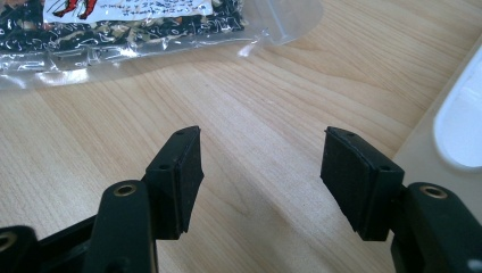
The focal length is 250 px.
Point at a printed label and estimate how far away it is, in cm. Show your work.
Pixel: (82, 11)
Endpoints: (43, 11), (212, 11)
Size in pixels = 212 − 43 = 169 px
Physical size ≈ 11.8 cm
Depth = focal length × physical size / size in pixels = 250 × 11.8 / 169 = 17.5 cm
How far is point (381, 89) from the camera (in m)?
0.176
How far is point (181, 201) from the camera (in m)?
0.074
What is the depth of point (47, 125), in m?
0.151
